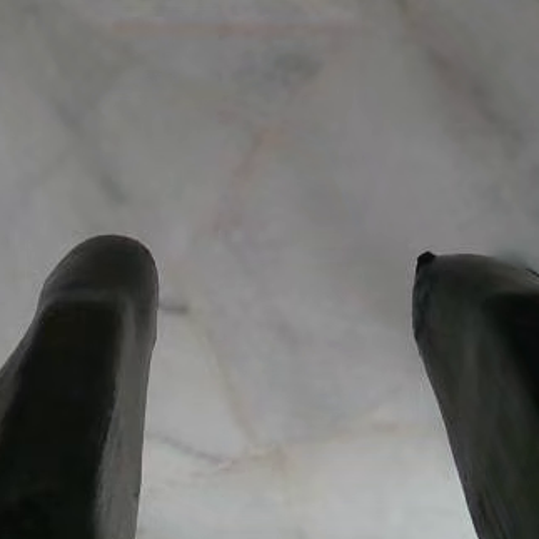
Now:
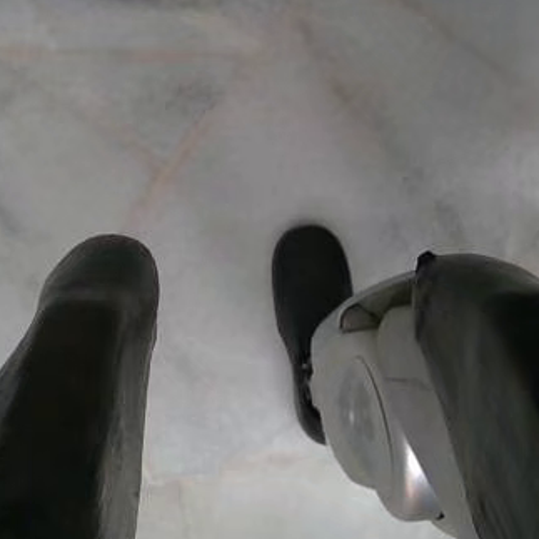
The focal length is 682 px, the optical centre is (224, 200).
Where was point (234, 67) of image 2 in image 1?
[333, 39]
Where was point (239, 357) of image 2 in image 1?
[341, 323]
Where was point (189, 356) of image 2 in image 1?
[291, 322]
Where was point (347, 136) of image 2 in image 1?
[445, 102]
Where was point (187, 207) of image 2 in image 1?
[288, 175]
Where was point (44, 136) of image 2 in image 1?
[149, 108]
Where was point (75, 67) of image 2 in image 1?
[180, 42]
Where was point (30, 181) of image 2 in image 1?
[136, 151]
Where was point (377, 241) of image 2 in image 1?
[478, 205]
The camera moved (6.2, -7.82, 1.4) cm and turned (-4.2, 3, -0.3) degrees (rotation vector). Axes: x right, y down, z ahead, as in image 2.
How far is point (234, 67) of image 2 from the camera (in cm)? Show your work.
Same point in image 1: (333, 39)
Lens distortion: small
With the camera's turn undone = (333, 39) rotated by (4.2, -3, 0.3) degrees = (299, -13)
Disparity in y = -13 - 67 = -80 px
Pixels from centre = -13 - 200 = -213 px
Depth = (focal length × move down - pixels from centre × move ahead) / disparity = (682 × (-7.82) - (-213) × 1.4) / (-80) = (-5333.24 - (-298.2)) / (-80) = -5035.04 / (-80) = 62.9 cm
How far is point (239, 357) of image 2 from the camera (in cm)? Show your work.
Same point in image 1: (341, 323)
Lens distortion: small
With the camera's turn undone = (341, 323) rotated by (4.2, -3, 0.3) degrees = (303, 272)
Disparity in y = 272 - 357 = -85 px
Pixels from centre = 272 - 200 = 72 px
Depth = (focal length × move down - pixels from centre × move ahead) / disparity = (682 × (-7.82) - 72 × 1.4) / (-85) = (-5333.24 - 100.8) / (-85) = -5434.04 / (-85) = 63.9 cm
